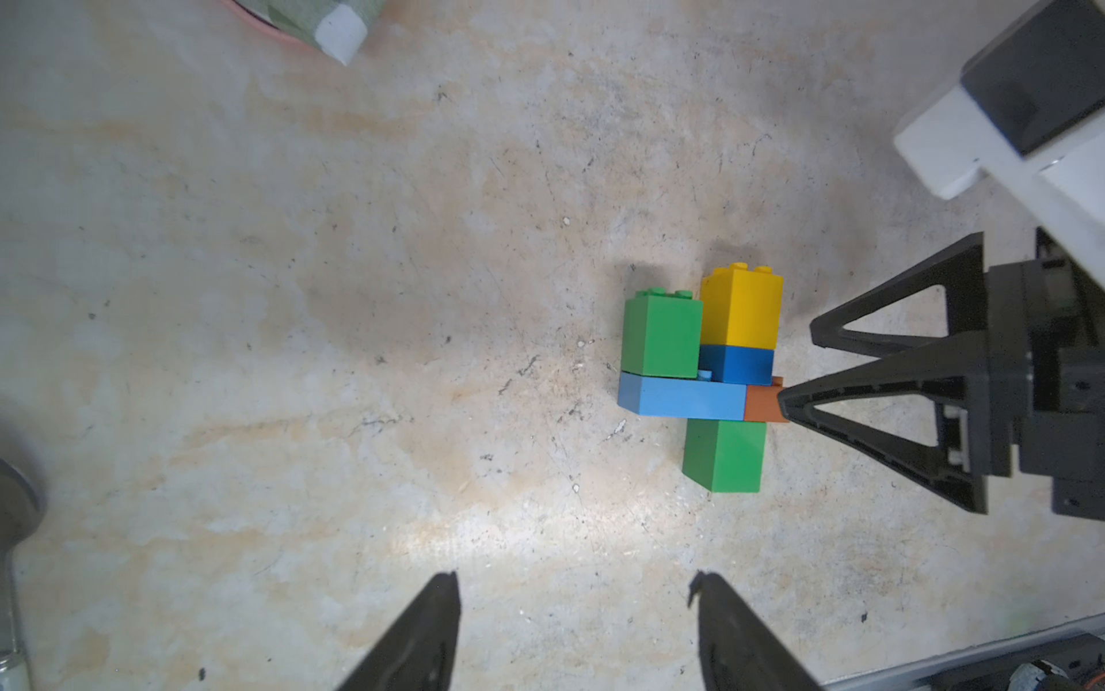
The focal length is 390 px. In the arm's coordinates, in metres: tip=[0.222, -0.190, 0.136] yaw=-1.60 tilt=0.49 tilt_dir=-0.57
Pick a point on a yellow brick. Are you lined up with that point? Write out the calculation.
Yellow brick: at (742, 296)
Going straight down, the gripper lands at: (503, 447)
Gap right in the picture ≈ 0.118 m
Gap up in the picture ≈ 0.076 m
Picture right, in the arm's axes = (cos(yaw), sin(yaw)) = (cos(-1.60), sin(-1.60)) = (-0.029, -1.000)
Picture up, in the arm's axes = (-sin(yaw), cos(yaw)) = (1.000, -0.029)
Move = gap right × picture right + gap up × picture up = 0.118 × (-0.029, -1.000) + 0.076 × (1.000, -0.029) = (0.073, -0.120) m
Goal = tip + move = (0.222, -0.190) + (0.073, -0.120) = (0.295, -0.310) m
Length of the move = √(0.073² + (-0.120)²) = 0.140 m
Lined up (within 0.02 m)? 0.140 ≥ 0.02, so no
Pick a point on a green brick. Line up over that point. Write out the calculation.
Green brick: at (723, 452)
Going straight down, the gripper lands at: (503, 447)
Gap right in the picture ≈ 0.111 m
Gap up in the picture ≈ 0.000 m
Picture right, in the arm's axes = (cos(yaw), sin(yaw)) = (cos(-1.60), sin(-1.60)) = (-0.029, -1.000)
Picture up, in the arm's axes = (-sin(yaw), cos(yaw)) = (1.000, -0.029)
Move = gap right × picture right + gap up × picture up = 0.111 × (-0.029, -1.000) + 0.000 × (1.000, -0.029) = (-0.003, -0.111) m
Goal = tip + move = (0.222, -0.190) + (-0.003, -0.111) = (0.219, -0.301) m
Length of the move = √((-0.003)² + (-0.111)²) = 0.111 m
Lined up to begin with (within 0.02 m)? 0.111 ≥ 0.02, so no
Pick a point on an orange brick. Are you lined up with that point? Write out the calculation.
Orange brick: at (761, 404)
Going straight down, the gripper lands at: (503, 447)
Gap right in the picture ≈ 0.130 m
Gap up in the picture ≈ 0.024 m
Picture right, in the arm's axes = (cos(yaw), sin(yaw)) = (cos(-1.60), sin(-1.60)) = (-0.029, -1.000)
Picture up, in the arm's axes = (-sin(yaw), cos(yaw)) = (1.000, -0.029)
Move = gap right × picture right + gap up × picture up = 0.130 × (-0.029, -1.000) + 0.024 × (1.000, -0.029) = (0.020, -0.131) m
Goal = tip + move = (0.222, -0.190) + (0.020, -0.131) = (0.242, -0.321) m
Length of the move = √(0.020² + (-0.131)²) = 0.133 m
Lined up (within 0.02 m)? 0.133 ≥ 0.02, so no
